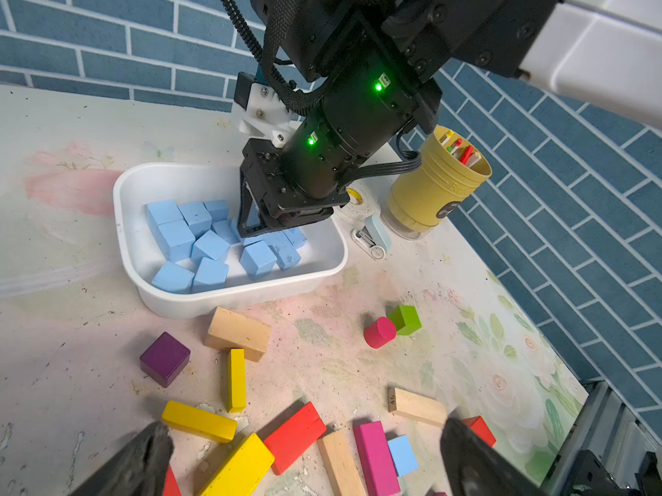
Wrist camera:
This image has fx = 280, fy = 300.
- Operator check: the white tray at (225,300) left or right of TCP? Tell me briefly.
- Looks like left.
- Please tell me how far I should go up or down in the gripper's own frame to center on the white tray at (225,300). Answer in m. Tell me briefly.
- You'd move 0.062 meters down.
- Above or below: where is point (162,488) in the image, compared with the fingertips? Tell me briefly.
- Point (162,488) appears below the fingertips in the image.
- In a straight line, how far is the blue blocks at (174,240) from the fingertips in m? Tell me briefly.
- About 0.256 meters straight-line.
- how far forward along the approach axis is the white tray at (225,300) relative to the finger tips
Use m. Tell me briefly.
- 0.163 meters ahead.
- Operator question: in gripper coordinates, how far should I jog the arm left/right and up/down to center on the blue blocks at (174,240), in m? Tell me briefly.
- Shift 0.138 meters left and 0.024 meters down.
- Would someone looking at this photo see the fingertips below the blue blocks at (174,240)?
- Yes.
